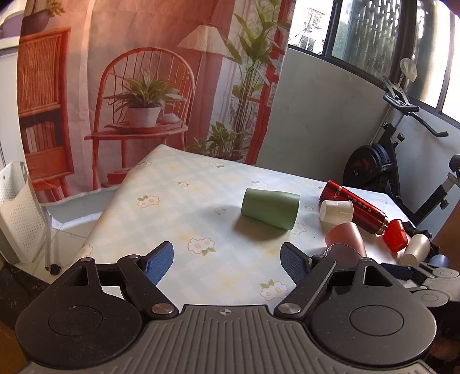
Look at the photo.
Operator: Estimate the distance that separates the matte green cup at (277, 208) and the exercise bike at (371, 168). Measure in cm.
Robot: 120.9 cm
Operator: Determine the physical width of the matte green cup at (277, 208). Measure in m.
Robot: 0.060 m
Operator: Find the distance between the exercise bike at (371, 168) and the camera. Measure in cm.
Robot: 118.9 cm
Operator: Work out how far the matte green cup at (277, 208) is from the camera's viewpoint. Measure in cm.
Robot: 37.8 cm
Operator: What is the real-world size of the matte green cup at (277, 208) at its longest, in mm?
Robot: 102 mm
